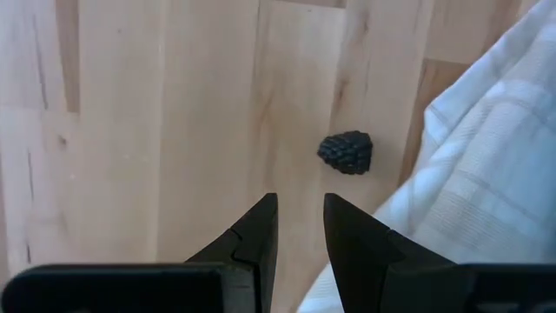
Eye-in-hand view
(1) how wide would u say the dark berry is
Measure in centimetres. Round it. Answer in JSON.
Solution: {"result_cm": 3}
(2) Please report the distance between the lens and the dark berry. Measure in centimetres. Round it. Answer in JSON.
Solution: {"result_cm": 14}
